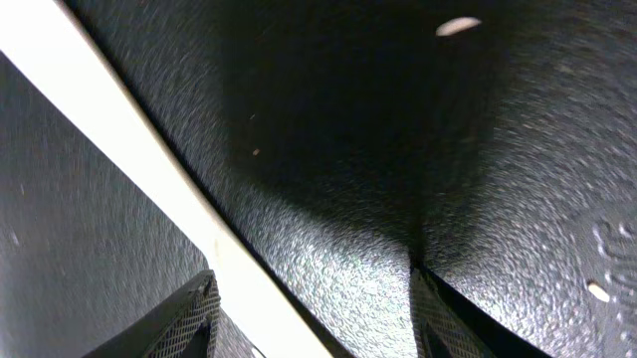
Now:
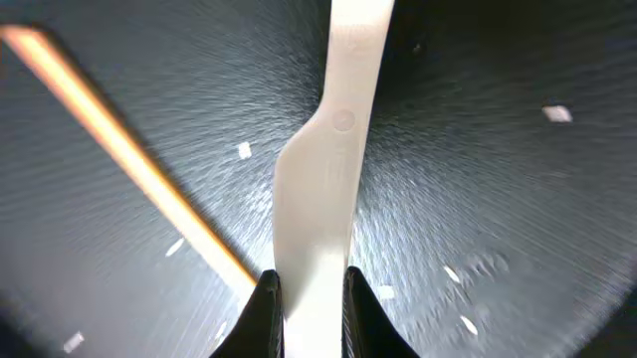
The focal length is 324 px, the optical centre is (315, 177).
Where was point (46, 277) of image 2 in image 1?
out of view
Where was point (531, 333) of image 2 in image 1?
out of view
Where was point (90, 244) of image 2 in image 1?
out of view
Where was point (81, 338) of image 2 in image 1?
out of view
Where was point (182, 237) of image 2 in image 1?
out of view
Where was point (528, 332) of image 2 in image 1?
out of view
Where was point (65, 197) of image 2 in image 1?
out of view
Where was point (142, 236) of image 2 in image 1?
out of view
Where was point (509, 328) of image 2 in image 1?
out of view
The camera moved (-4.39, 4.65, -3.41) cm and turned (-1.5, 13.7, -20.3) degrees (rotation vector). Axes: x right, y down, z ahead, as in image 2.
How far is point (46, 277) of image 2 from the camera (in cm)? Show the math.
Match in image 1: out of view, so can't triangulate
Depth: about 17.8 cm
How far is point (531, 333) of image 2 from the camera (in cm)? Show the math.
Match in image 1: out of view, so can't triangulate
Depth: about 15.5 cm
